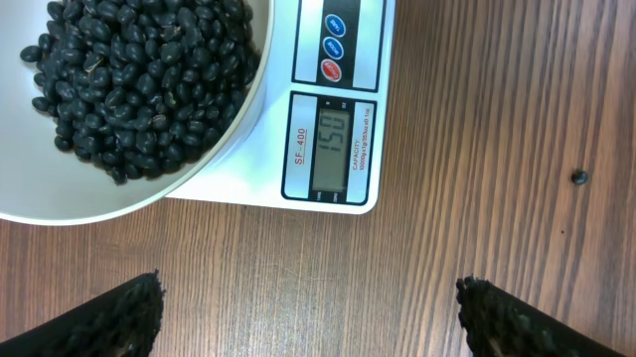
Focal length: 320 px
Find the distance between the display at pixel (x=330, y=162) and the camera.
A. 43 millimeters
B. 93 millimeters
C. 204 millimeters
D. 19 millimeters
C

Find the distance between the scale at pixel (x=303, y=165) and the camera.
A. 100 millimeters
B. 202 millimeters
B

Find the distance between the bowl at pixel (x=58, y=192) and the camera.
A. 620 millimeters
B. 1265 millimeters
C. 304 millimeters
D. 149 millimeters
D

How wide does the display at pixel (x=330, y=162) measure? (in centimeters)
2.1 centimeters.

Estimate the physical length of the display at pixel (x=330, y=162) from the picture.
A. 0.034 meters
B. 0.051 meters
B

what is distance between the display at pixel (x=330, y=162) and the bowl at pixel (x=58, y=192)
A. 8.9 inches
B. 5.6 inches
B

